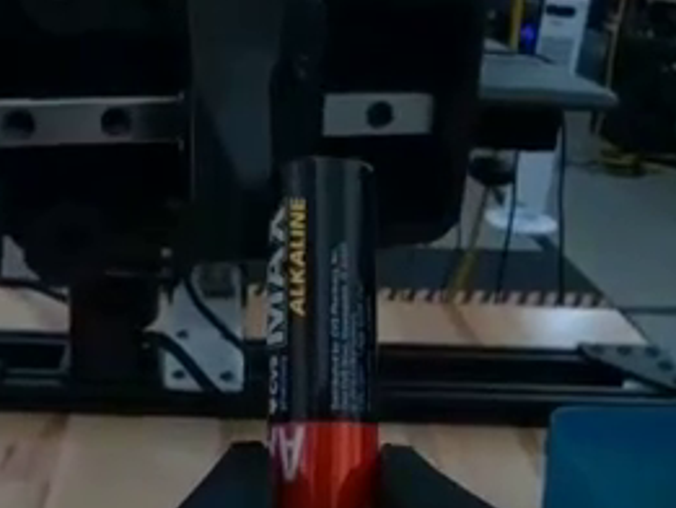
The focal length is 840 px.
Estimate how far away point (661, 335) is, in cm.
254.5
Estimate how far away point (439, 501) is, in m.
0.086
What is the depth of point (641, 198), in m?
3.780
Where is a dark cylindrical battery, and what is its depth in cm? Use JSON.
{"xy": [319, 270], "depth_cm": 10.2}
